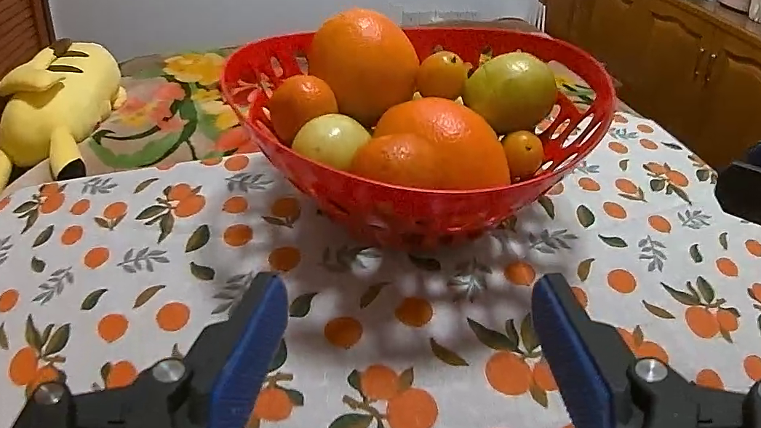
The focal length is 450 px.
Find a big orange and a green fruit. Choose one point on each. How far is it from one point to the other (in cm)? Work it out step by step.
Big orange: at (363, 63), depth ≈ 28.7 cm
Green fruit: at (511, 92), depth ≈ 28.2 cm
Difference across the image ≈ 9.8 cm
Depth difference = 28.7 - 28.2 = 0.5 cm
Straight-line distance = √(difference across the image² + depth difference²) = √(9.8² + 0.5²) = 9.8 cm
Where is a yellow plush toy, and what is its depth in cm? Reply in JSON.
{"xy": [45, 103], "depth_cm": 63.1}
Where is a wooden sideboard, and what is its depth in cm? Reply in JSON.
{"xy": [707, 74], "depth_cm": 127.7}
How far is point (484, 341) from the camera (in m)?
0.223
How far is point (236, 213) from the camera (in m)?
0.294
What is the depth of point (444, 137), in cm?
24.7
